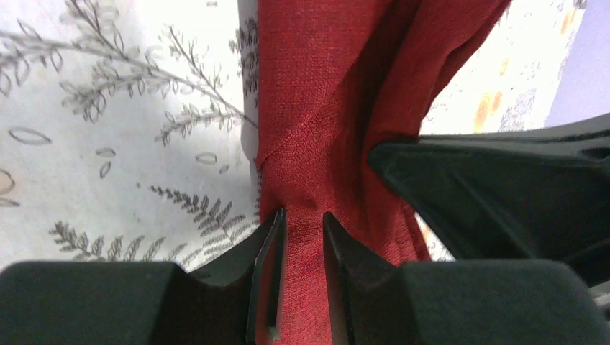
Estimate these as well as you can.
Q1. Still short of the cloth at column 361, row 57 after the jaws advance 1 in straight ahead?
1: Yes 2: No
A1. 1

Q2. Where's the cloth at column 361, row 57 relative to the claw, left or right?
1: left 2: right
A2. 2

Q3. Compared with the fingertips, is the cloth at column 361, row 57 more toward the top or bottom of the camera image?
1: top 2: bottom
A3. 1

